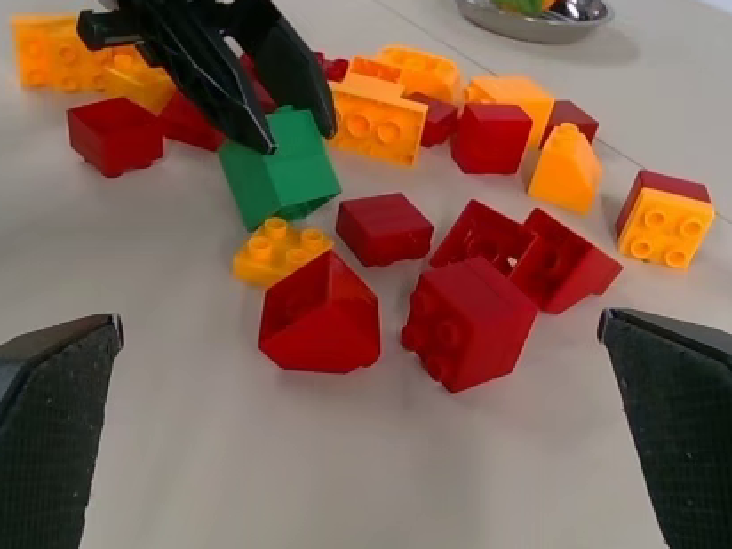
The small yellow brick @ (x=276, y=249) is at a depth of 27.0 cm.
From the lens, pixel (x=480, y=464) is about 21.9 cm away.
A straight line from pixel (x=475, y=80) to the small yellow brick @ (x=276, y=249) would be 18.0 cm long.
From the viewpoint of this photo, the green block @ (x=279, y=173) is 27.5 cm away.
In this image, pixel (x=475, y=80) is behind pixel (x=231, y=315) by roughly 13.5 cm.
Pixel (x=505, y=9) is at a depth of 58.8 cm.
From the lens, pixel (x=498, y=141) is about 36.2 cm away.
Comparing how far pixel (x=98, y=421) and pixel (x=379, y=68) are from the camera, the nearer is pixel (x=98, y=421).
